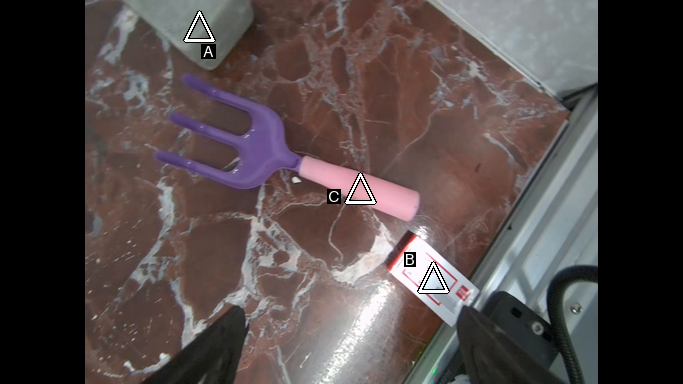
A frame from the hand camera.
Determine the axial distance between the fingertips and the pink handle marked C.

9.7 cm

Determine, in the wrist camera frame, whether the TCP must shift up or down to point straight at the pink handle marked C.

up

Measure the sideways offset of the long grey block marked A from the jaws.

10.8 cm to the left

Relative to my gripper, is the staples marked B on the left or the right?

right

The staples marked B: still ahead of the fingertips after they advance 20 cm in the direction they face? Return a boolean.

false

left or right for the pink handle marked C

right

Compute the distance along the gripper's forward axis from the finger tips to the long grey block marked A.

13.5 cm

